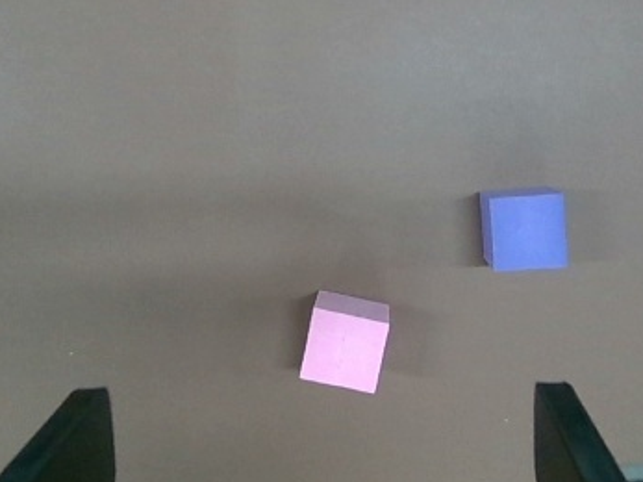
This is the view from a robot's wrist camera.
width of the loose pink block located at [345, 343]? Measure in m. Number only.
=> 0.065
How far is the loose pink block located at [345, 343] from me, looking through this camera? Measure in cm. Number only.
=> 58.2
